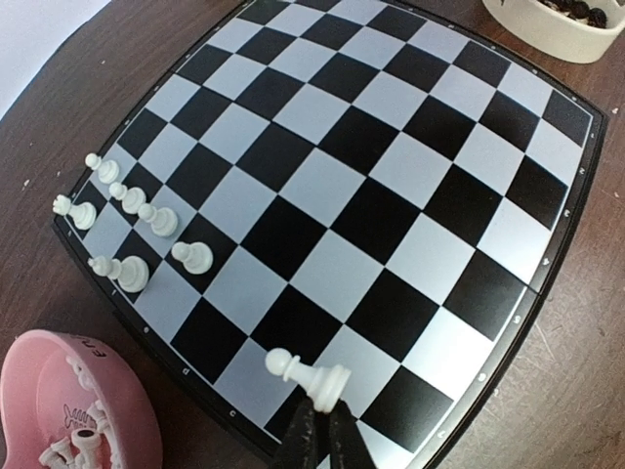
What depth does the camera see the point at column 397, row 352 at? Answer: about 5.4 in
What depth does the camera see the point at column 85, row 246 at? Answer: about 6.8 in
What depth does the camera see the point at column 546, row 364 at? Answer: about 5.5 in
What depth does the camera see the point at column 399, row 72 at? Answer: about 6.8 in
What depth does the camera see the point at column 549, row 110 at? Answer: about 6.1 in
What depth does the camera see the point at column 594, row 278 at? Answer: about 5.7 in
